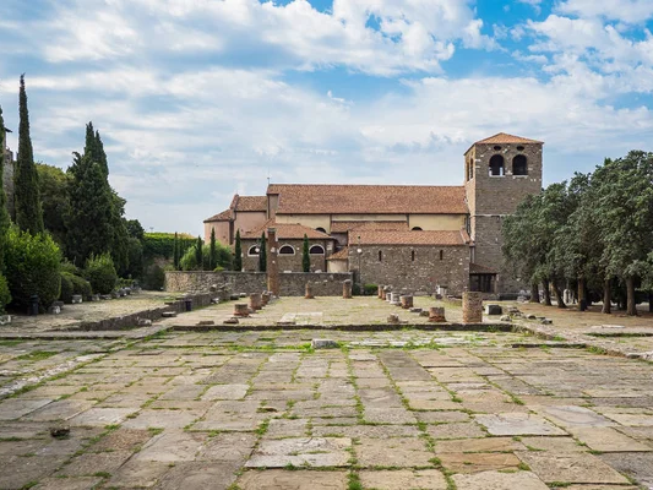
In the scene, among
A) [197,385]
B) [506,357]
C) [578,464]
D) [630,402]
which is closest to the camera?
[578,464]

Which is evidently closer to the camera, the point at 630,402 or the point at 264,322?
the point at 630,402

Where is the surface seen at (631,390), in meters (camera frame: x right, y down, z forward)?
(3.20, 1.52, 6.66)

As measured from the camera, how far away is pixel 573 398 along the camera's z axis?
20.5ft

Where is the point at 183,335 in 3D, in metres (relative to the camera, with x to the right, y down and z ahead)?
(-2.95, 1.85, 13.17)

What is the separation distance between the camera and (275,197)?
53.8 m

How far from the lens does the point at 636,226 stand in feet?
69.3

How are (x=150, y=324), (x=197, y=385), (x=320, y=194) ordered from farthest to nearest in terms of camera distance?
1. (x=320, y=194)
2. (x=150, y=324)
3. (x=197, y=385)

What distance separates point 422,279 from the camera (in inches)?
1768

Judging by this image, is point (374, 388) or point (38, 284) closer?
point (374, 388)

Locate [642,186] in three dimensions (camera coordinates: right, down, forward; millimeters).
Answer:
(10883, -2004, 21829)

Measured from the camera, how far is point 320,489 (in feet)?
12.2

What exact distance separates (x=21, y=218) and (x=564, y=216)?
2504 cm

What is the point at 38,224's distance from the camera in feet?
95.7

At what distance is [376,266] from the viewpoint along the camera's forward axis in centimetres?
4461

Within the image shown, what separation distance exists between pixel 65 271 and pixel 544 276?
22.6m

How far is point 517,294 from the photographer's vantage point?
45743mm

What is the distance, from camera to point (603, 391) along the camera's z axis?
661 centimetres

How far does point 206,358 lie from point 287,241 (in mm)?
38202

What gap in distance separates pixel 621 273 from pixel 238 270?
33.1m

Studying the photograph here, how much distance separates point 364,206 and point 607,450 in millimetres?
47972

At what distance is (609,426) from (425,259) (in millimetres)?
39994

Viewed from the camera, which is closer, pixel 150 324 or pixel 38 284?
pixel 150 324
